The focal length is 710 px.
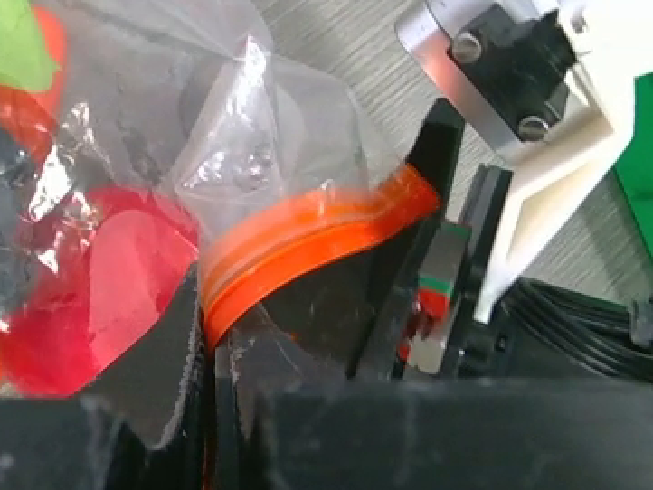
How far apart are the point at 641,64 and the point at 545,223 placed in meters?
0.040

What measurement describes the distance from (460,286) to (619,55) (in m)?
0.057

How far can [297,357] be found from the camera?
0.098m

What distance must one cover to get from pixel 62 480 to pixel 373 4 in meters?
0.311

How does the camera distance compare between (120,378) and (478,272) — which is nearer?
(120,378)

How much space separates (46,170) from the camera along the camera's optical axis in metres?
0.219

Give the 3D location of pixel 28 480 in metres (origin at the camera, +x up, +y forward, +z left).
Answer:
(-0.011, 0.031, 0.013)

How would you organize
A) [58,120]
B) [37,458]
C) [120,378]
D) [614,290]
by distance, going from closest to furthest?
[37,458], [120,378], [58,120], [614,290]

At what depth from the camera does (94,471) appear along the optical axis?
1.42 inches

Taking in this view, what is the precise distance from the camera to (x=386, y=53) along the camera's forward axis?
0.322 metres

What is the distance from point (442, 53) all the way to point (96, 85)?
0.133m

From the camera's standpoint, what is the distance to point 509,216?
0.165 meters

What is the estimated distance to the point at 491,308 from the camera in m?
0.172

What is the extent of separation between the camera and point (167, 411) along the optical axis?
0.077m

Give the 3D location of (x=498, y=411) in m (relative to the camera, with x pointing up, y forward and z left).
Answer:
(-0.008, 0.036, -0.008)

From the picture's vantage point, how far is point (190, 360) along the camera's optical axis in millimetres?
96

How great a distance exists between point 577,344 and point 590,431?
0.491 ft

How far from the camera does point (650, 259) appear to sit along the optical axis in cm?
40.3

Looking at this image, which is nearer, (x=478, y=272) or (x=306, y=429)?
(x=306, y=429)

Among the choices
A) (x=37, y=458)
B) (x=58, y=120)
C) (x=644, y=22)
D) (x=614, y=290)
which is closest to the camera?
(x=37, y=458)

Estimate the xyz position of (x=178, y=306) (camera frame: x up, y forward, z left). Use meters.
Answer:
(-0.011, 0.121, 0.026)

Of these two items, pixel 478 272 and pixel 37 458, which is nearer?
pixel 37 458
